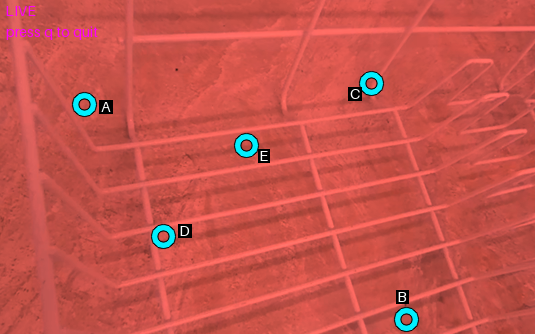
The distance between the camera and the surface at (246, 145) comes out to 32.7 centimetres.
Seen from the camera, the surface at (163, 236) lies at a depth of 28.6 centimetres.
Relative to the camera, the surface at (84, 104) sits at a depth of 30.3 centimetres.
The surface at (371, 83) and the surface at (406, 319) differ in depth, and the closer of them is the surface at (406, 319).
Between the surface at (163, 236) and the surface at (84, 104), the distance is 9.6 centimetres.
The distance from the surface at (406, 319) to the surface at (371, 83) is 17.8 centimetres.
